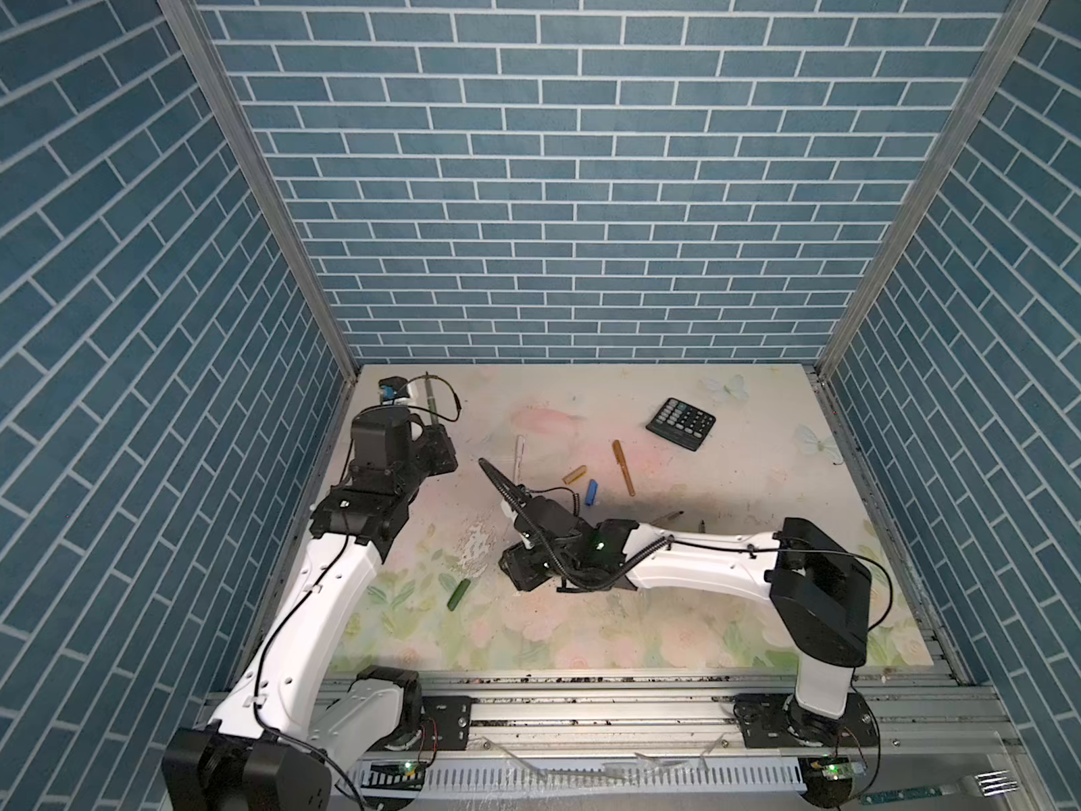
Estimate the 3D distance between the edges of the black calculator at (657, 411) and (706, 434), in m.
0.116
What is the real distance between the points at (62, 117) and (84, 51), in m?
0.101
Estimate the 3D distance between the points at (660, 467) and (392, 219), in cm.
73.7
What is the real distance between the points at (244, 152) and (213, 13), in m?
0.187
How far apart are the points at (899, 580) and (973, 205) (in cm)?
66.2
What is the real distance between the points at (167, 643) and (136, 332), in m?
0.432
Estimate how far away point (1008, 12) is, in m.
0.723
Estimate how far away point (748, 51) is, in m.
0.759
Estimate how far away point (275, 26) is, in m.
0.736
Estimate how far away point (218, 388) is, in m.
0.801
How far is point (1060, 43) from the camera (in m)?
0.680
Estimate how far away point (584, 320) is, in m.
1.164
